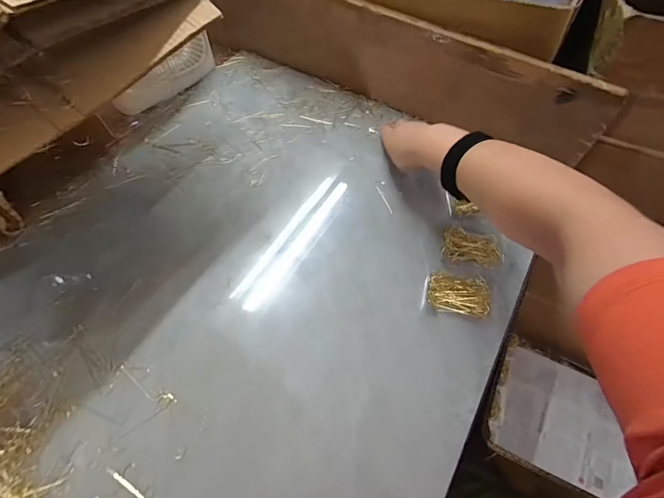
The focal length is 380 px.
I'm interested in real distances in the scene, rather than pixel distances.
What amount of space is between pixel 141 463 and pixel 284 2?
65.5cm

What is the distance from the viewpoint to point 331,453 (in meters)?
0.375

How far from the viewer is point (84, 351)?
0.421 meters

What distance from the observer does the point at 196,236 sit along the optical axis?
1.683ft

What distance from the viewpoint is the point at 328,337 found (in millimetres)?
434

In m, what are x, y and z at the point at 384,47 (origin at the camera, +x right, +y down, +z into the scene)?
(0.080, -0.306, 0.572)

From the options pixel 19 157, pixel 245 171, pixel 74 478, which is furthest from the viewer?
pixel 245 171

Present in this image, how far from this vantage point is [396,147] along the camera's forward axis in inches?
19.92

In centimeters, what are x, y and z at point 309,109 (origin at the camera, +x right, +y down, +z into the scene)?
(-3.7, -23.5, 63.9)

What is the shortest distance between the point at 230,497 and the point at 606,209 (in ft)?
1.320

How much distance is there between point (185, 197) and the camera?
536 mm

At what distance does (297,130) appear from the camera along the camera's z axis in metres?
0.607

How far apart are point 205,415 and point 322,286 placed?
18.4cm

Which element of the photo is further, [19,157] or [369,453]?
[369,453]

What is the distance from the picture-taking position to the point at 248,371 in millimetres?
412

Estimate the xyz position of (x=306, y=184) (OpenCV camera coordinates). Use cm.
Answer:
(-3.7, -9.5, 55.5)

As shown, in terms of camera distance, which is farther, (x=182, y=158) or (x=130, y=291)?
(x=182, y=158)

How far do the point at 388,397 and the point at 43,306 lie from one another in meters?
0.410

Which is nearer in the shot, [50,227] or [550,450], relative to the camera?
[50,227]

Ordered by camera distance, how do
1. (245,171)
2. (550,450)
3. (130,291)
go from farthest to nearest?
(550,450) > (245,171) > (130,291)

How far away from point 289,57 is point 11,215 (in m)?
0.495

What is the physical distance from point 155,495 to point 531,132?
638 mm

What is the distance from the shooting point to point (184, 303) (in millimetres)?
462
